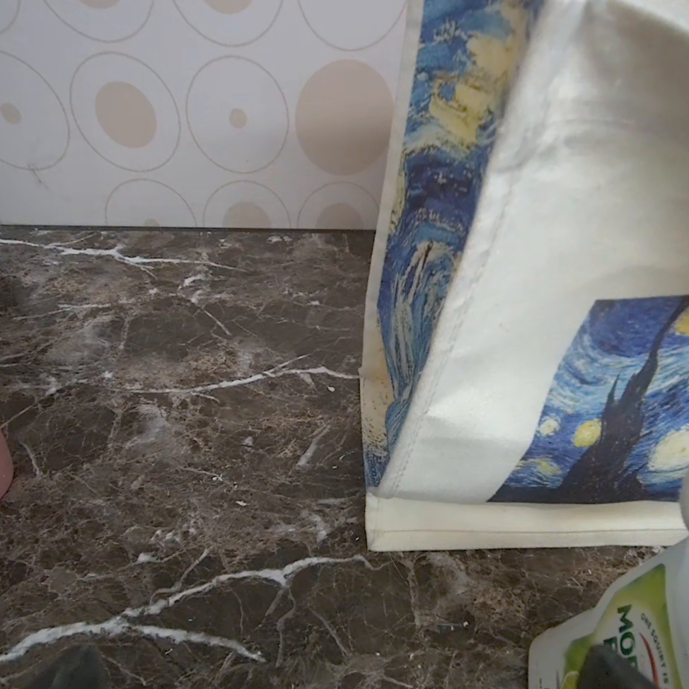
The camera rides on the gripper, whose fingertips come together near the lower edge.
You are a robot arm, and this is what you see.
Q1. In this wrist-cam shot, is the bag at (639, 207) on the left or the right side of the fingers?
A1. Right

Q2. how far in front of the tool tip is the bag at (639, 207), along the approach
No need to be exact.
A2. 8 cm

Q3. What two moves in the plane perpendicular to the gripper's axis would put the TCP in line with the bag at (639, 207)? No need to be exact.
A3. Right 9 cm, up 7 cm

